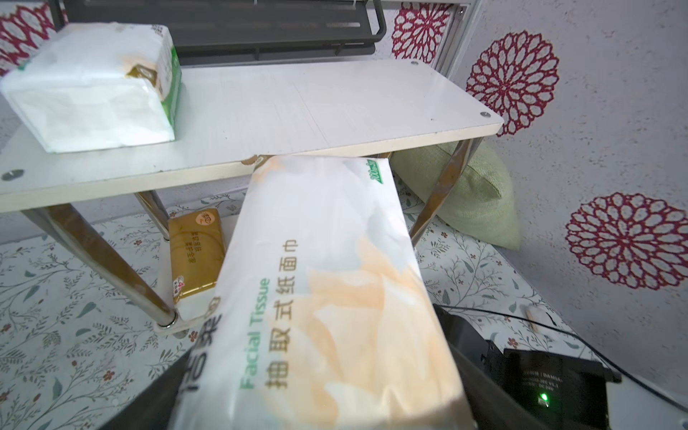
Q: Is the held white pack at x=327, y=279 at a shallower depth than the spot at x=606, y=257?
A: Yes
Q: Where along the depth axis is the spot at x=431, y=34, counting from the camera? A rough figure will do. Tell me briefly.
A: Around 0.58 meters.
Q: What's the distance from my viewpoint to the spot at x=299, y=149? A rough figure will do. Tell me briefly.
A: Somewhere near 0.20 meters.
Q: What distance separates the spot at x=509, y=121 from the camera? A rough figure will do. Tell me briefly.
A: 0.60 meters.
Q: Order the spot at x=458, y=186 and the spot at x=547, y=344 by distance to the camera: which is closest? Answer in a sentence.
A: I'd say the spot at x=458, y=186.
